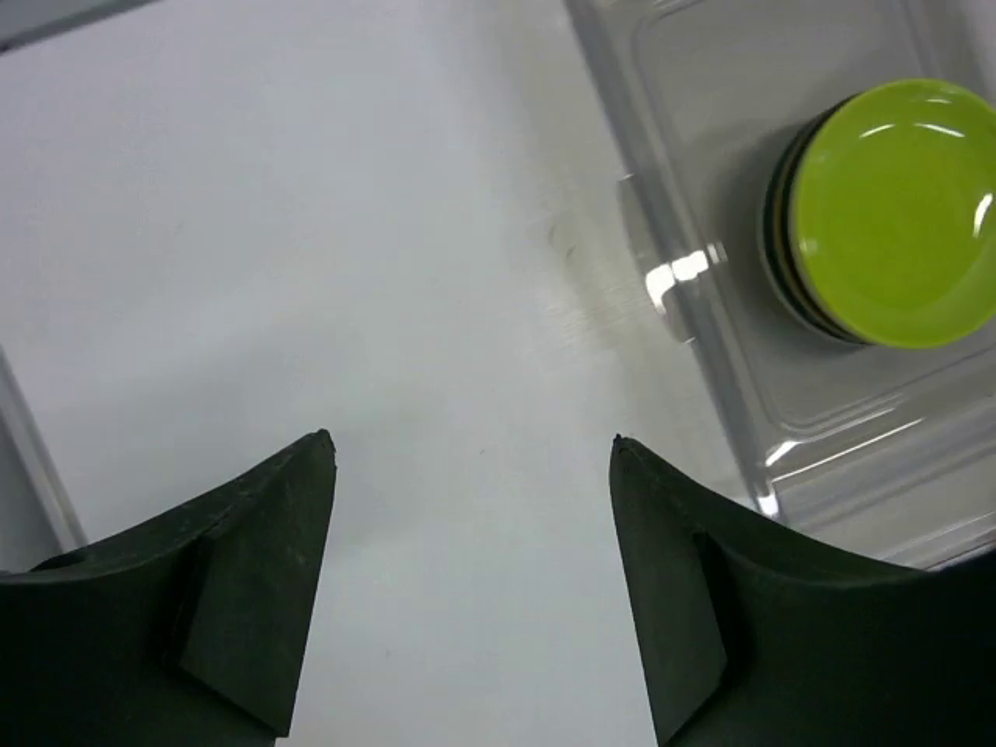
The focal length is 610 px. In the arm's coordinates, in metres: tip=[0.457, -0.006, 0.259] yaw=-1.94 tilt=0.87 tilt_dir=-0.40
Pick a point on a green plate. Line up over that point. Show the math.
Green plate: pixel (894, 190)
Where the gripper would land: (479, 402)
Error right in the picture: about 0.237 m
Error up in the picture: about 0.122 m
Picture right, in the arm's axes = (cos(yaw), sin(yaw)) = (cos(-1.94), sin(-1.94)) = (-0.361, -0.933)
Picture up, in the arm's axes = (-sin(yaw), cos(yaw)) = (0.933, -0.361)
Move = error right * picture right + error up * picture up = 0.237 * (-0.361, -0.933) + 0.122 * (0.933, -0.361) = (0.028, -0.265) m
Target = tip + move = (0.457, -0.006) + (0.028, -0.265) = (0.485, -0.271) m
Distance to move = sqrt(0.028^2 + (-0.265)^2) = 0.266 m
Lined up to begin with (within 0.02 m)? 0.266 >= 0.02, so no
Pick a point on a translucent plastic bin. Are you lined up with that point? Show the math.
Translucent plastic bin: pixel (838, 428)
Where the gripper would land: (479, 402)
Error right in the picture: about 0.244 m
Error up in the picture: about -0.020 m
Picture right, in the arm's axes = (cos(yaw), sin(yaw)) = (cos(-1.94), sin(-1.94)) = (-0.361, -0.933)
Picture up, in the arm's axes = (-sin(yaw), cos(yaw)) = (0.933, -0.361)
Move = error right * picture right + error up * picture up = 0.244 * (-0.361, -0.933) + (-0.020) * (0.933, -0.361) = (-0.107, -0.220) m
Target = tip + move = (0.457, -0.006) + (-0.107, -0.220) = (0.350, -0.226) m
Distance to move = sqrt((-0.107)^2 + (-0.220)^2) = 0.245 m
Lined up (within 0.02 m)? 0.245 >= 0.02, so no
